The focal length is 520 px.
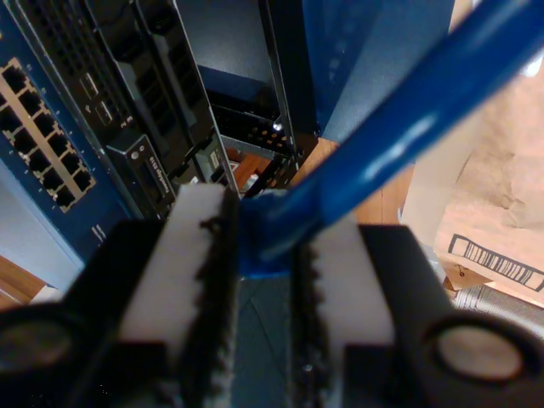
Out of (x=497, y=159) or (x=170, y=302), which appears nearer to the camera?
(x=170, y=302)

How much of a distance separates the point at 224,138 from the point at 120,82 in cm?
28.1

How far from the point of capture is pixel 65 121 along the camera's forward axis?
0.895 ft

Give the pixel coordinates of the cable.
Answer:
(399, 127)

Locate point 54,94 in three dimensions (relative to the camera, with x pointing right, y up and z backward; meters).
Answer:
(-0.112, 0.054, -0.263)

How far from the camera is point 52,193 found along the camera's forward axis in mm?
281

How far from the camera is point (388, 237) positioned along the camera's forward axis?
89mm

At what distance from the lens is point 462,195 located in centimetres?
40.1

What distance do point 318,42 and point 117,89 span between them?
0.22 m

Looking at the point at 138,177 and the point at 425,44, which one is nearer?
the point at 138,177

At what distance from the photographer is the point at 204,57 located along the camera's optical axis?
0.55 metres

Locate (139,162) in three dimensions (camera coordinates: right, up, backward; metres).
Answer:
(-0.078, 0.022, -0.293)

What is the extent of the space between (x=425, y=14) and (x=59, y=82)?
0.854 feet

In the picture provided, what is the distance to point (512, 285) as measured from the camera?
17.37 inches

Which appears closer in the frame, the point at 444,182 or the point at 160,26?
the point at 160,26

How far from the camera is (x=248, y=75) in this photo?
1.726ft

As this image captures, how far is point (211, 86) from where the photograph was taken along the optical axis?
1.880 ft

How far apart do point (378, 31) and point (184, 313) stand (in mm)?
385
